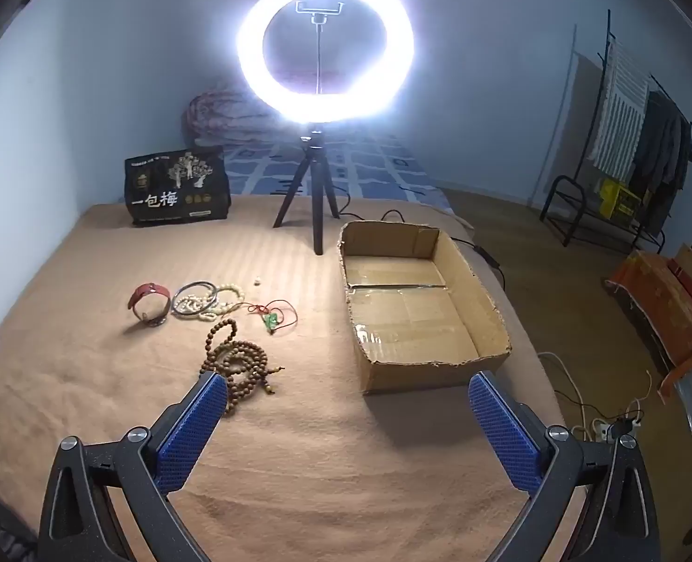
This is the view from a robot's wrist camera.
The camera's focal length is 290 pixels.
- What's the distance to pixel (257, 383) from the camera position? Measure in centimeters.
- 28.1 cm
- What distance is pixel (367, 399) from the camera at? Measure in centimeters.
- 28.0 cm
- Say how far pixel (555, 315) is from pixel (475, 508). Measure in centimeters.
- 98.9 cm
